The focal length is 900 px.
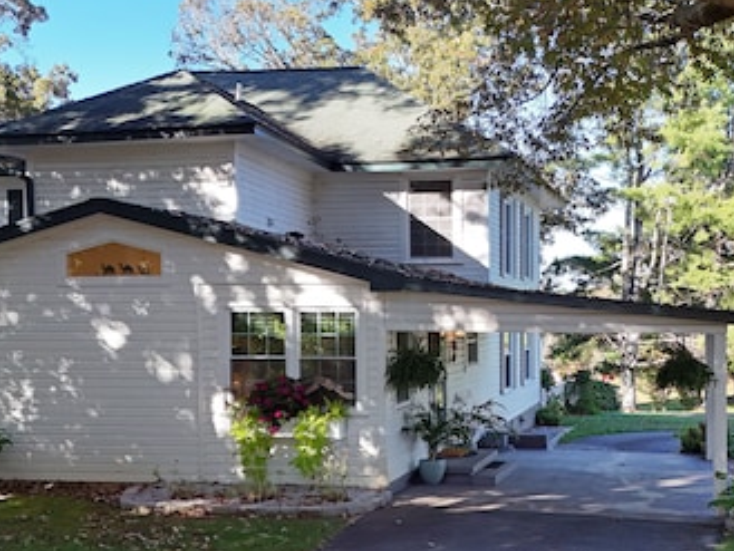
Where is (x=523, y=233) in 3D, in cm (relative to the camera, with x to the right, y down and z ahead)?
(332, -91, 1897)

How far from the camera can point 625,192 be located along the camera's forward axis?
1172 inches

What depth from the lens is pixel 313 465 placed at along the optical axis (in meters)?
10.9

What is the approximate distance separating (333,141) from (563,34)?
7723 millimetres

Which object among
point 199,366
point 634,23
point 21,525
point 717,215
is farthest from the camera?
point 717,215

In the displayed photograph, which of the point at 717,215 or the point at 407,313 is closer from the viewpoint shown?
the point at 407,313

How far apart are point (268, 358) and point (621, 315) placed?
4.56 meters

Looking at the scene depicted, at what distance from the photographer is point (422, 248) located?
15861 millimetres

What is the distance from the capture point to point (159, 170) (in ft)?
47.3

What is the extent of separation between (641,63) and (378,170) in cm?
673

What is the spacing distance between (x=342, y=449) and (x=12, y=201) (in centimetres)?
898

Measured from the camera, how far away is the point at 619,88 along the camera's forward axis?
9.35 m

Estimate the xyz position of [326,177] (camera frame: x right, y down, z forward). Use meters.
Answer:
(-0.66, -1.71, 16.31)

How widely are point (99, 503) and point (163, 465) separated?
1.04m

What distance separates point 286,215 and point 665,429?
10.7 m

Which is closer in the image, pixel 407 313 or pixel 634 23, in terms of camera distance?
pixel 634 23

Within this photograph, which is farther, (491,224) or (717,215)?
(717,215)

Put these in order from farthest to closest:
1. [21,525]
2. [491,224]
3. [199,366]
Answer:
[491,224]
[199,366]
[21,525]

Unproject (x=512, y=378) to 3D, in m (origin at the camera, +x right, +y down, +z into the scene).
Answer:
(3.30, 2.33, 20.17)

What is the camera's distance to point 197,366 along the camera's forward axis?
12128mm

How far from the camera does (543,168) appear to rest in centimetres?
1290

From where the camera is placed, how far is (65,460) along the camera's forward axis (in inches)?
497

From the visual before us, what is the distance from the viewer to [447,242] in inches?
620
